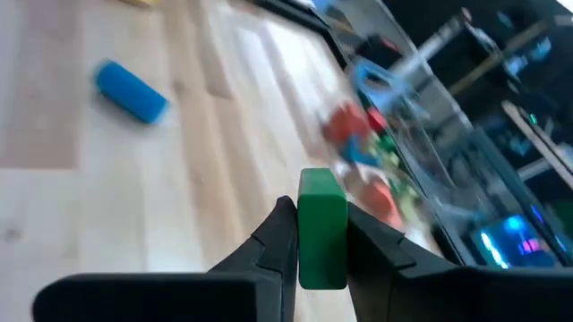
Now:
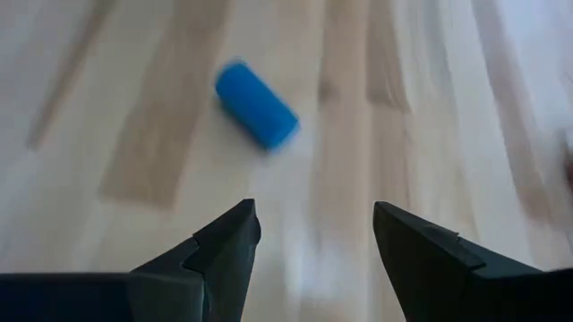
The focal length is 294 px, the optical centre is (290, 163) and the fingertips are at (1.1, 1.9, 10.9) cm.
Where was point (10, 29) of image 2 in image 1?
out of view
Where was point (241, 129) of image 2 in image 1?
[120, 111]
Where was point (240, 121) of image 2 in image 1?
[122, 103]
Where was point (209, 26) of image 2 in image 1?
[67, 36]
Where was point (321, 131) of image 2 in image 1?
[181, 112]
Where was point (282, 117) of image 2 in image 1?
[156, 101]
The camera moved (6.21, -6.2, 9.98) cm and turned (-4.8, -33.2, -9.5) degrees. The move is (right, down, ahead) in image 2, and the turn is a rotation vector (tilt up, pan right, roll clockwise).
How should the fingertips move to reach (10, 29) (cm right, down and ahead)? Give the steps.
Match in image 1: out of view, so can't triangulate
Depth ≈ 21.5 cm
Right of the camera ≈ -20.7 cm
Down from the camera ≈ -9.9 cm
Offset = (right, down, depth) − fingertips = (-20.7, -9.9, 21.5) − (1.1, 1.9, 10.9) = (-21.8, -11.8, 10.6) cm
Between the fingers? no
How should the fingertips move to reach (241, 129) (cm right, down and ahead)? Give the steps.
Match in image 1: (120, 111)
Lens distortion: small
Without the rotation = (120, 111) rotated by (4.8, 33.2, 9.5) degrees = (316, 82)
Disparity in x = 316 − 241 = 75 px
Pixels from centre = 316 − 290 = 26 px
Depth = (focal length × move right − pixels from centre × move ahead) / disparity = (294 × 6.21 − 26 × 9.98) / 75 = (1825.74 − 259.48) / 75 = 1566.26 / 75 = 20.9 cm
Right of the camera = (x − centre x) × depth / focal length = (241 − 290) × 20.9 / 294 = -3.5 cm
Down from the camera = (y − centre y) × depth / focal length = (129 − 163) × 20.9 / 294 = -2.4 cm
Offset = (right, down, depth) − fingertips = (-3.5, -2.4, 20.9) − (1.1, 1.9, 10.9) = (-4.6, -4.3, 10.0) cm
Between the fingers? no
